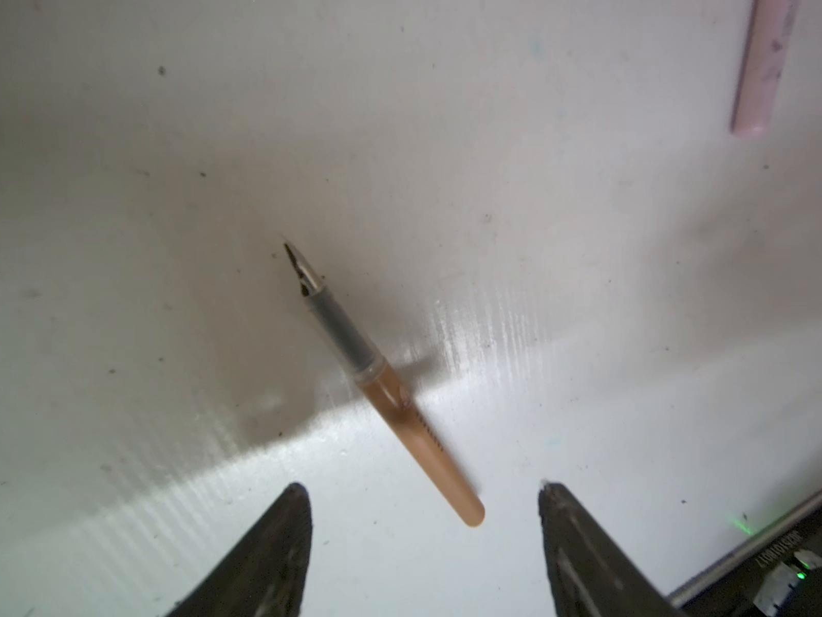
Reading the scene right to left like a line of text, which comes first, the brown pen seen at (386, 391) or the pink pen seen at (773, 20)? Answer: the pink pen
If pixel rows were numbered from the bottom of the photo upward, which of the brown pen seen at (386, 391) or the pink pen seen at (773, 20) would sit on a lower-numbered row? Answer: the brown pen
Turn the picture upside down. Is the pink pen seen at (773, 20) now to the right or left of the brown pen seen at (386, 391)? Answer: left
